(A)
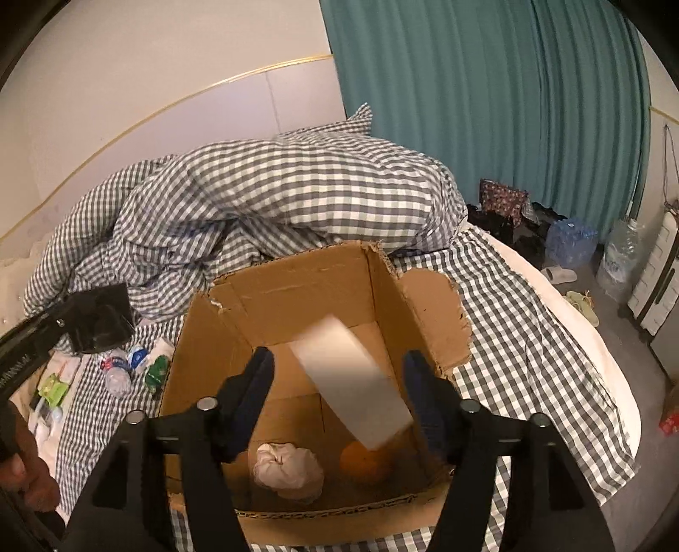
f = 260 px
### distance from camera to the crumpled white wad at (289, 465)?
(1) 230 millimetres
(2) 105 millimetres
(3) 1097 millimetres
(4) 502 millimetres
1

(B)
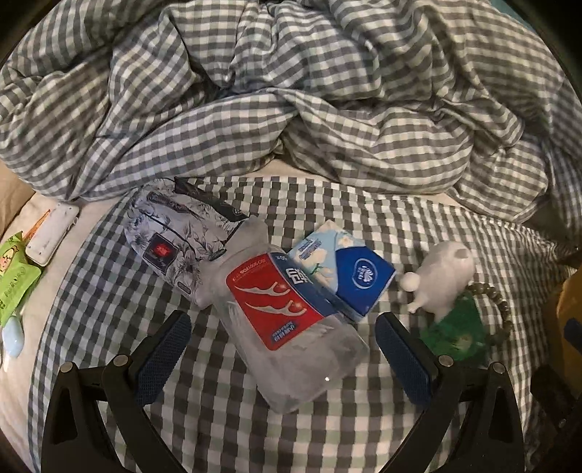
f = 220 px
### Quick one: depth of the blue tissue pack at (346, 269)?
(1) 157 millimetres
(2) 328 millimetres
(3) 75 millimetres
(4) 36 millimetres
1

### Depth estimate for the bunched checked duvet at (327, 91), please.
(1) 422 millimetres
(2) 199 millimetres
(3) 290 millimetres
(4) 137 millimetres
2

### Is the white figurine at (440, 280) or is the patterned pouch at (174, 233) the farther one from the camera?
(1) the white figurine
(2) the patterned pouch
2

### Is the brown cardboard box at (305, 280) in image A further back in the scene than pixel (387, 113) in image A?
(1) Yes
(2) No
2

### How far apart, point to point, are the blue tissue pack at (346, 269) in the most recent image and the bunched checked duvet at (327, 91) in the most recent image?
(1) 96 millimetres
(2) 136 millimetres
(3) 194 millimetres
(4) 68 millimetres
3

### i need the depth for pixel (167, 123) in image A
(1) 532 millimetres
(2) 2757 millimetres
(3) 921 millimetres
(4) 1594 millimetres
3

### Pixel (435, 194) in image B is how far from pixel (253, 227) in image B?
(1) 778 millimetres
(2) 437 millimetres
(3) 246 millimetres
3

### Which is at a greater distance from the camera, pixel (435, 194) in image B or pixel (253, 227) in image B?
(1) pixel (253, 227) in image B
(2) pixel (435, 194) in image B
2

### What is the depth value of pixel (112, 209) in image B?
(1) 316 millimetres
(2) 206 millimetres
2

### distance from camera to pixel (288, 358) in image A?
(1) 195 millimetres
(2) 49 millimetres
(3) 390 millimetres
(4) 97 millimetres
3

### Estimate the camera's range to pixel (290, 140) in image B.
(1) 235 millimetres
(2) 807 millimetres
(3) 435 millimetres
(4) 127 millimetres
1

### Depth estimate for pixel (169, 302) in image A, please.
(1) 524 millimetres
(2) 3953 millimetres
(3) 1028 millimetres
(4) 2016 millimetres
1

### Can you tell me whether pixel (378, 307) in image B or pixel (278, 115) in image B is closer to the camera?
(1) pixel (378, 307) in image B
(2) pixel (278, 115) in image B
1

